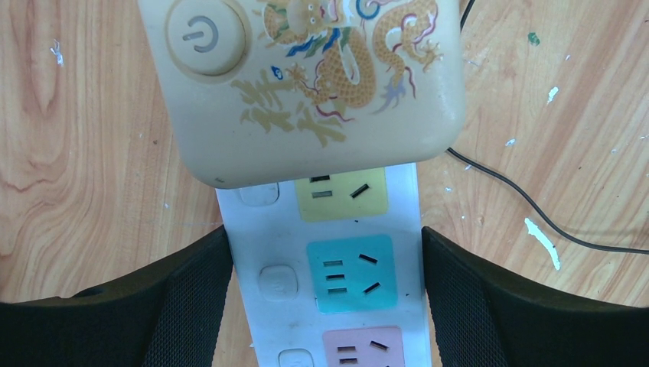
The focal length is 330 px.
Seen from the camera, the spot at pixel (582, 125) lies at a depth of 147 millimeters.
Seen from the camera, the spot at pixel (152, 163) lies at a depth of 157 millimeters.
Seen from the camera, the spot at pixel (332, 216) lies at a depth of 114 millimeters.
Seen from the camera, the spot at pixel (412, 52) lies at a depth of 81 millimeters.
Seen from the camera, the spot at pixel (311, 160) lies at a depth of 89 millimeters.
